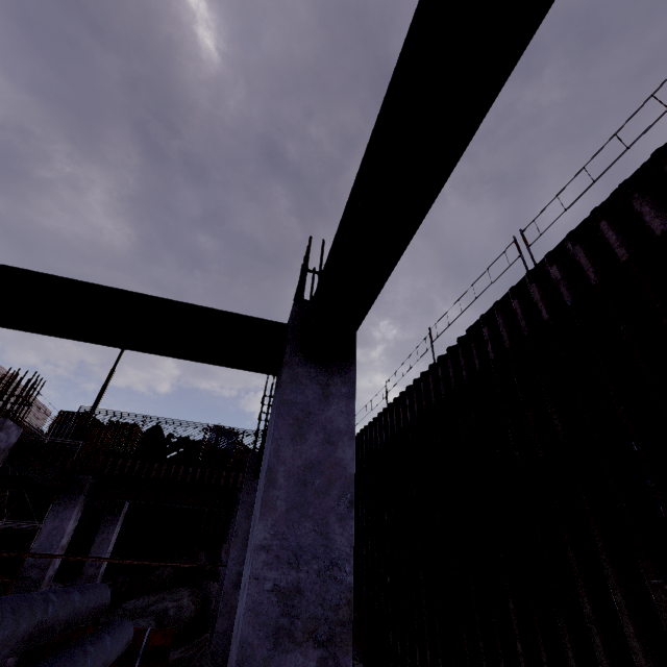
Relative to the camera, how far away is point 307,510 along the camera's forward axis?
2107 millimetres

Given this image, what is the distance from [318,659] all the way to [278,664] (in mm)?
206

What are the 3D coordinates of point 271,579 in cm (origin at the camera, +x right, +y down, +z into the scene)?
(-35, 138, 186)

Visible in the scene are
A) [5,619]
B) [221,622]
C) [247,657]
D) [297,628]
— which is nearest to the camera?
[247,657]

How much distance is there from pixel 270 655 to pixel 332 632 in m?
0.34

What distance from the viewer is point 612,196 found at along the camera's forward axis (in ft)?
26.3

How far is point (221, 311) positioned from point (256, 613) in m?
2.12

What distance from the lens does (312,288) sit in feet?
12.6

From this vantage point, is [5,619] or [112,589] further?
[112,589]

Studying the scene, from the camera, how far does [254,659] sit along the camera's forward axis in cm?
167

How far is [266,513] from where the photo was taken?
204 cm

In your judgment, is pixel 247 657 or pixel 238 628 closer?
pixel 247 657

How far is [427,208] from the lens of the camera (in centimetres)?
160

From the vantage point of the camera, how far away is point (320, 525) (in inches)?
81.8

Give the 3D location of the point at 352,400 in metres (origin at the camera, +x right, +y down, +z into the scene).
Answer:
(0.15, 0.53, 2.62)

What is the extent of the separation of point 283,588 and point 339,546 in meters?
0.38

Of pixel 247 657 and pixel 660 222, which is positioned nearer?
pixel 247 657

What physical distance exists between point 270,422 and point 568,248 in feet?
20.5

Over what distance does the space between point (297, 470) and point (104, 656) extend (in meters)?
7.01

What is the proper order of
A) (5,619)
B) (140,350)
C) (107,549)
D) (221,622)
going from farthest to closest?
(107,549) → (221,622) → (5,619) → (140,350)

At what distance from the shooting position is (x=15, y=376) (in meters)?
6.59

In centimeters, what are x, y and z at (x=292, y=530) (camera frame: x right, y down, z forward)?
(-25, 120, 202)

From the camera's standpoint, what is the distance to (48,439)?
707 inches
